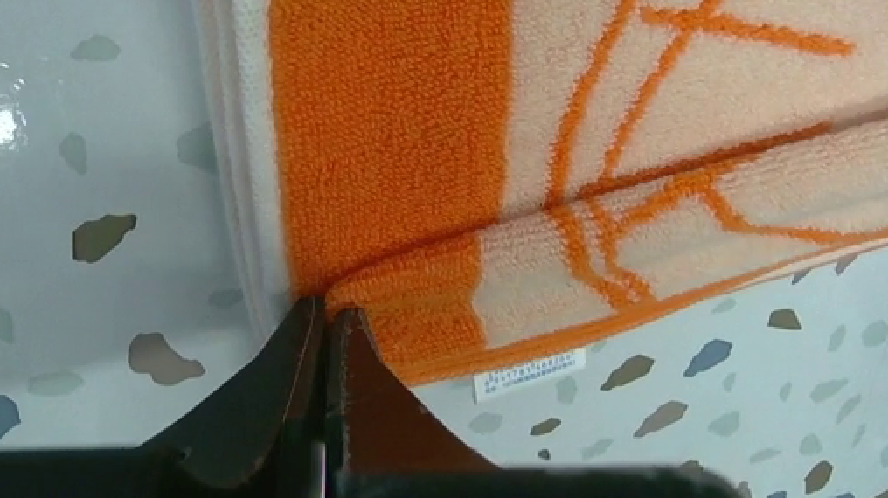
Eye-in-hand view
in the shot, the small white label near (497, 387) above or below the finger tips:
Below
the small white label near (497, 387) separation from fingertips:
8 cm
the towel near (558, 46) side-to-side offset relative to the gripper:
Right by 5 cm
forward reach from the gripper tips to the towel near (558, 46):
4 cm
